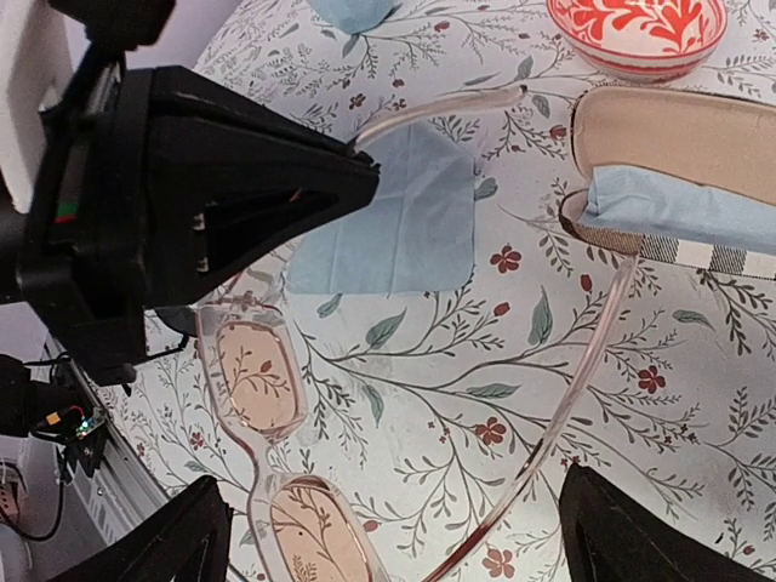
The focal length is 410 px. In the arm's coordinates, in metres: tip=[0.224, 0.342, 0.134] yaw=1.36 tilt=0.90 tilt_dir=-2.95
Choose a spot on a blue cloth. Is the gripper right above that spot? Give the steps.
Blue cloth: pixel (354, 17)
Going straight down, the gripper lands at: (500, 463)
Gap right in the image ≈ -0.077 m
Gap up in the image ≈ 0.376 m
Image right, in the arm's axes = (cos(yaw), sin(yaw)) = (cos(1.36), sin(1.36)) = (0.209, 0.978)
Image up, in the arm's axes = (-sin(yaw), cos(yaw)) = (-0.978, 0.209)
Move = gap right × image right + gap up × image up = -0.077 × (0.209, 0.978) + 0.376 × (-0.978, 0.209) = (-0.384, 0.003) m
Goal = tip + move = (0.224, 0.342) + (-0.384, 0.003) = (-0.160, 0.345) m
Length of the move = √((-0.384)² + 0.003²) = 0.384 m
Lined up (within 0.02 m)? 0.384 ≥ 0.02, so no
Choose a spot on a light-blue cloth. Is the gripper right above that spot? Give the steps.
Light-blue cloth: pixel (410, 241)
Going straight down, the gripper lands at: (500, 463)
Gap right in the image ≈ -0.045 m
Gap up in the image ≈ 0.137 m
Image right, in the arm's axes = (cos(yaw), sin(yaw)) = (cos(1.36), sin(1.36)) = (0.209, 0.978)
Image up, in the arm's axes = (-sin(yaw), cos(yaw)) = (-0.978, 0.209)
Move = gap right × image right + gap up × image up = -0.045 × (0.209, 0.978) + 0.137 × (-0.978, 0.209) = (-0.143, -0.015) m
Goal = tip + move = (0.224, 0.342) + (-0.143, -0.015) = (0.081, 0.327) m
Length of the move = √((-0.143)² + (-0.015)²) = 0.144 m
Lined up (within 0.02 m)? 0.144 ≥ 0.02, so no
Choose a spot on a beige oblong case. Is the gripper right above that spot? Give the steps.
Beige oblong case: pixel (709, 140)
Going straight down, the gripper lands at: (500, 463)
Gap right in the image ≈ 0.146 m
Gap up in the image ≈ 0.147 m
Image right, in the arm's axes = (cos(yaw), sin(yaw)) = (cos(1.36), sin(1.36)) = (0.209, 0.978)
Image up, in the arm's axes = (-sin(yaw), cos(yaw)) = (-0.978, 0.209)
Move = gap right × image right + gap up × image up = 0.146 × (0.209, 0.978) + 0.147 × (-0.978, 0.209) = (-0.113, 0.174) m
Goal = tip + move = (0.224, 0.342) + (-0.113, 0.174) = (0.111, 0.516) m
Length of the move = √((-0.113)² + 0.174²) = 0.207 m
Lined up (within 0.02 m)? 0.207 ≥ 0.02, so no
